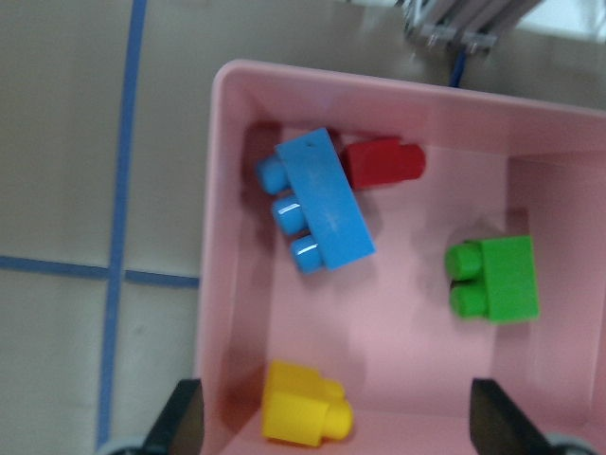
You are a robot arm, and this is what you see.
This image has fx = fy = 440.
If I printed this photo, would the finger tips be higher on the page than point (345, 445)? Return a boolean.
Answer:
True.
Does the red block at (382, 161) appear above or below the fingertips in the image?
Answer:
In the image, the red block at (382, 161) is above the fingertips.
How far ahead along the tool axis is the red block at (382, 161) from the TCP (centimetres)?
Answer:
18.8 cm forward.
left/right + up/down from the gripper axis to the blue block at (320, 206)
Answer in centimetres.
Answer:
It's 0.2 cm left and 5.7 cm up in the gripper's frame.
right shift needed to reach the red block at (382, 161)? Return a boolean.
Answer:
true
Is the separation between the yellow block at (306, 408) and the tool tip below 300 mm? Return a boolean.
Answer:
true
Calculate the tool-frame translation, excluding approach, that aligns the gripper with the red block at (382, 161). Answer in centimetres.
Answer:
The sideways and vertical offset from the gripper's axis to the red block at (382, 161) is 4.7 cm right and 9.0 cm up.
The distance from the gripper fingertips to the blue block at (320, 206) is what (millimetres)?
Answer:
My estimate: 176 mm.
